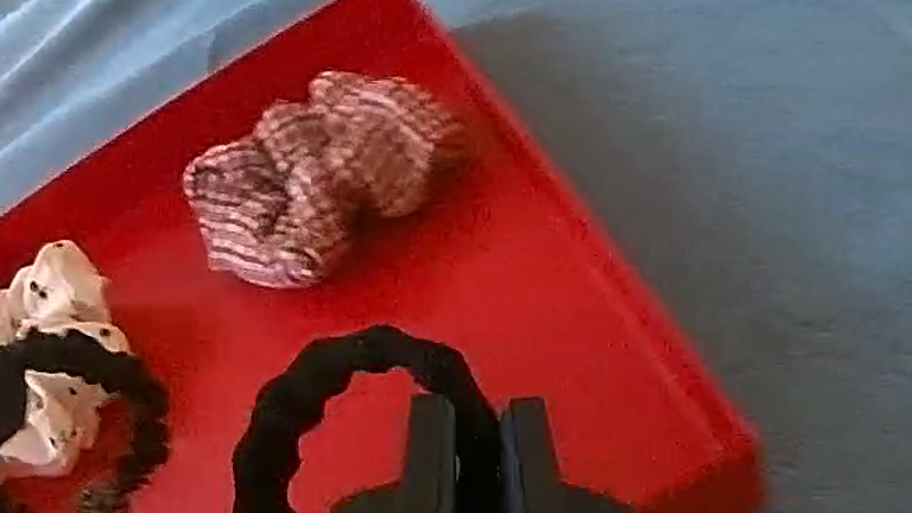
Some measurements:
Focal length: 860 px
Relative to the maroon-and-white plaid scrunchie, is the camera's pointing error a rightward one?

yes

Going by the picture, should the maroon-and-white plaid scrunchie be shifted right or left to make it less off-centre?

right

